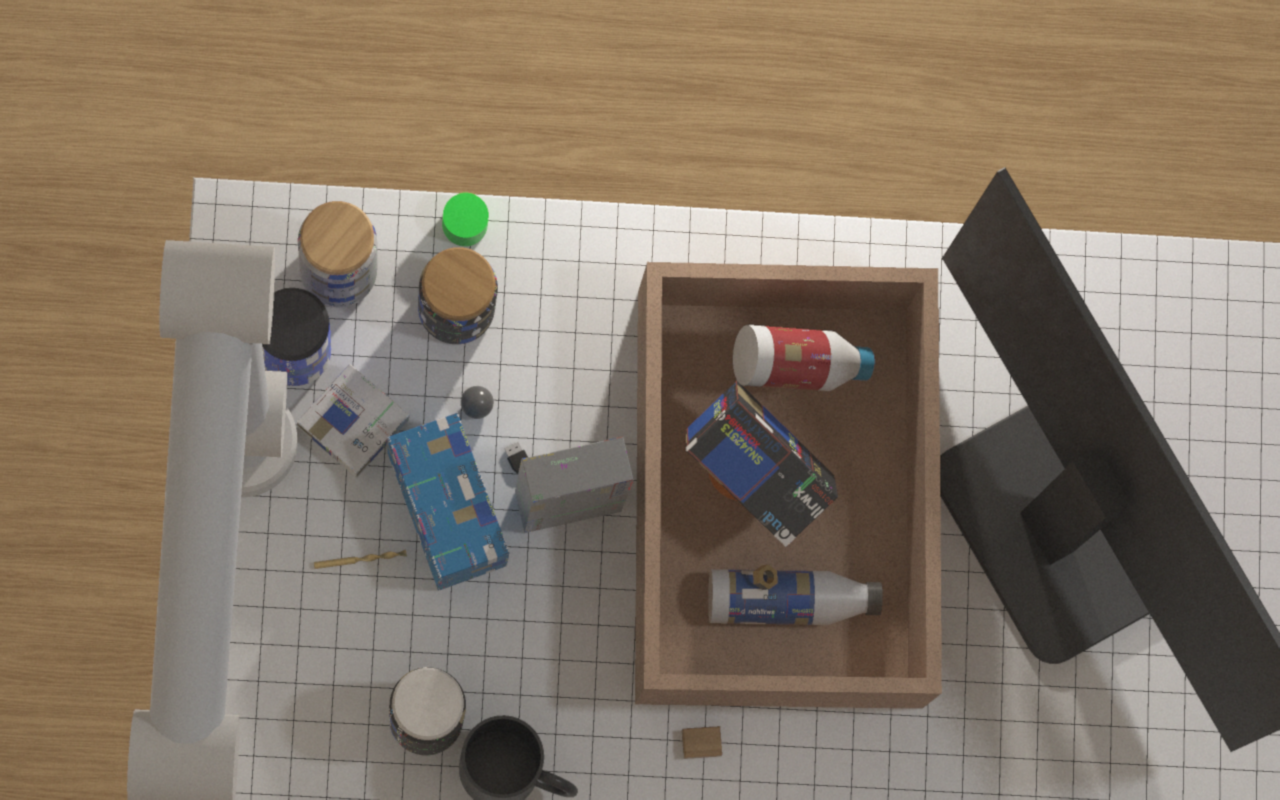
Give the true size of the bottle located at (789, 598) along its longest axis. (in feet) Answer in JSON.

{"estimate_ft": 0.5}

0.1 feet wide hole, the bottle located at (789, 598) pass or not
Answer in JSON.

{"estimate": false}

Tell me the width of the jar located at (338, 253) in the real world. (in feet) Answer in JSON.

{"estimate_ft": 0.2}

